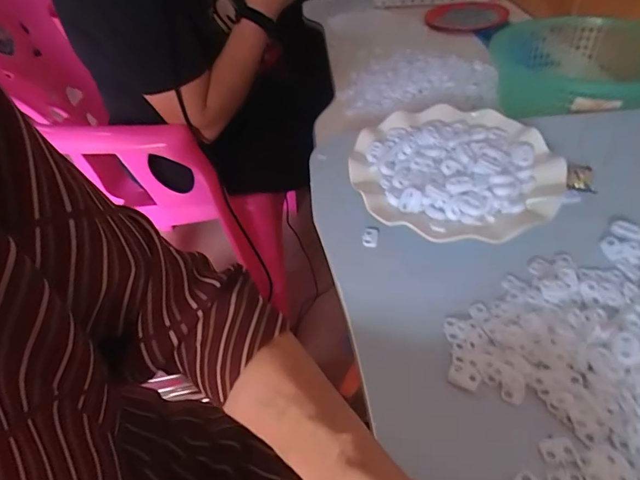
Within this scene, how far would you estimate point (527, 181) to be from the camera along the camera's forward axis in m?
0.358

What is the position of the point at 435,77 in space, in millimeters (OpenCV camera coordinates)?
(166, -232, 600)

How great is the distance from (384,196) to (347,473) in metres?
0.219

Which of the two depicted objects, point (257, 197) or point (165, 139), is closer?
point (165, 139)

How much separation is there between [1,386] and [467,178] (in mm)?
332

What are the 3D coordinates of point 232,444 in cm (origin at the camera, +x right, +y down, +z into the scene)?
(-8.1, 18.7, 38.4)

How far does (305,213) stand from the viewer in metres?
1.263

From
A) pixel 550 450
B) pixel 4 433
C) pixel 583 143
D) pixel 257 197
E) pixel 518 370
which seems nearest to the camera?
pixel 4 433

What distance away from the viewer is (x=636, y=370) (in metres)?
0.250

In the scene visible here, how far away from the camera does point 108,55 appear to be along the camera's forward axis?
74.9 centimetres

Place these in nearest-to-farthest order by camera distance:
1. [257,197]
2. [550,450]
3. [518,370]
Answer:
1. [550,450]
2. [518,370]
3. [257,197]

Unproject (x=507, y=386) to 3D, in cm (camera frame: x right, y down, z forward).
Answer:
(11.4, 8.9, 25.5)

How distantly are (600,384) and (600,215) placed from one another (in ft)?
0.507

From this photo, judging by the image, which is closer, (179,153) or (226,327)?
(226,327)

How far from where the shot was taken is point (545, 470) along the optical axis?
0.225 m

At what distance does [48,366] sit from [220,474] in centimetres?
21.0

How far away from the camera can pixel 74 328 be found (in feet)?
0.725

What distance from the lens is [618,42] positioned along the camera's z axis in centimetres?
57.4

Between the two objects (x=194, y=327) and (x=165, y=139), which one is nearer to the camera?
(x=194, y=327)

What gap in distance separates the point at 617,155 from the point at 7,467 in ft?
1.612

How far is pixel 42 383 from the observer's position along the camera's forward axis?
0.210 metres

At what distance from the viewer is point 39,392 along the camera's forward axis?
8.23 inches

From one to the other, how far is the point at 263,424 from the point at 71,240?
0.467ft
